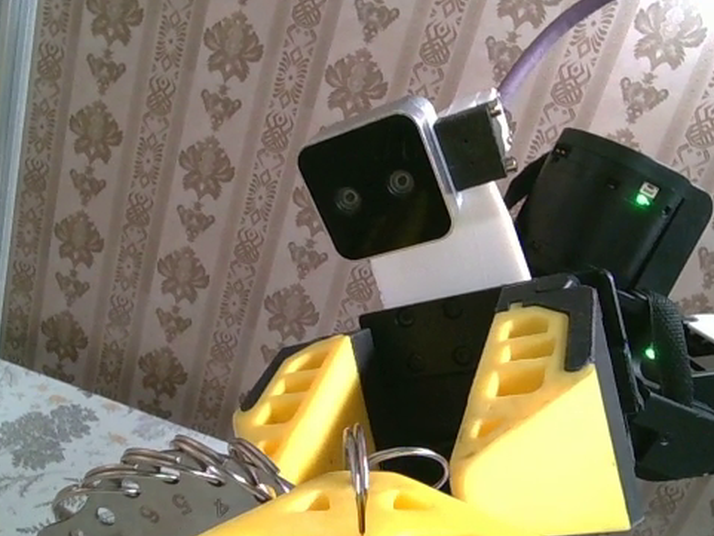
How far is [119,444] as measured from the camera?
613 millimetres

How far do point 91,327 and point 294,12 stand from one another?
46.2 centimetres

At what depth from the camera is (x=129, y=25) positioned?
646mm

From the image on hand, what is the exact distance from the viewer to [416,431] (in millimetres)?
189

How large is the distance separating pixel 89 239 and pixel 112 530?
26.76 inches

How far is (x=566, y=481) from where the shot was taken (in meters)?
0.109

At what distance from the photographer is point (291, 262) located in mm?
678

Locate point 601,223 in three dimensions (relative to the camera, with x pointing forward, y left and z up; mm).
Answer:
(232, -98, 18)

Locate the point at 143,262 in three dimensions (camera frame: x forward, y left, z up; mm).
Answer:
(709, 263, 7)

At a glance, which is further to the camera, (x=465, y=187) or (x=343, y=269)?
(x=343, y=269)

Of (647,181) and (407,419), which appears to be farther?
(647,181)

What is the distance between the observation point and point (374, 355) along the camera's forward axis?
188mm

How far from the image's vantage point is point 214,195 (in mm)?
674

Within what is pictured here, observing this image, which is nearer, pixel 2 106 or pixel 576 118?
pixel 576 118

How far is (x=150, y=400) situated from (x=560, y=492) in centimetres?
72.8

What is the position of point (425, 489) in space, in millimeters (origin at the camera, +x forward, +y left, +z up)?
(81, -10, -32)

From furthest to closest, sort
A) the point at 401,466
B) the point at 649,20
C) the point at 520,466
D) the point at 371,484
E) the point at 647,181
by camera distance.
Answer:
the point at 649,20 > the point at 647,181 > the point at 401,466 > the point at 520,466 > the point at 371,484

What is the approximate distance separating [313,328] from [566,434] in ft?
1.936

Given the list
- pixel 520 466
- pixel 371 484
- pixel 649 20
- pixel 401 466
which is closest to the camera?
pixel 371 484

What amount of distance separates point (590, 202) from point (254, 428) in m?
0.164

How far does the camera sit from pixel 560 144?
24.7 cm

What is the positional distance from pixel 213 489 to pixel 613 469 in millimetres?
77

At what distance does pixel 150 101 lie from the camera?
0.662 m
